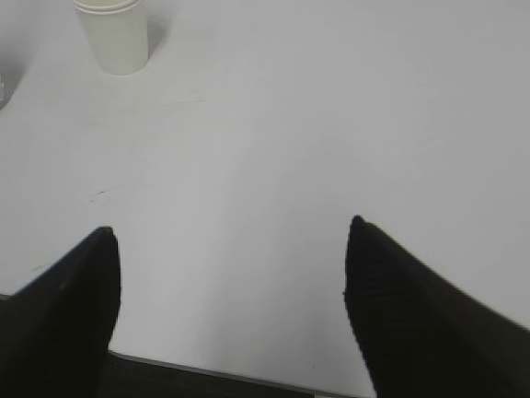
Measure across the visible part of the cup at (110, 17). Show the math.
Actual span ≈ 5.8 cm
Edges: (78, 18), (146, 16)
Span in pixels = sqrt((146 - 78)^2 + (18 - 16)^2) = 68 px
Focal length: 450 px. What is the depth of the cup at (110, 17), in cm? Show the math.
Depth = focal length * actual span / span in pixels = 450 * 5.8 / 68 = 38.4 cm
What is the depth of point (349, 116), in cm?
43.2
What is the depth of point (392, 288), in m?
0.093
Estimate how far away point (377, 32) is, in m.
0.503
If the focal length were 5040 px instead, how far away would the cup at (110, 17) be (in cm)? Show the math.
Depth = focal length * actual span / span in pixels = 5040 * 5.8 / 68 = 429.9 cm
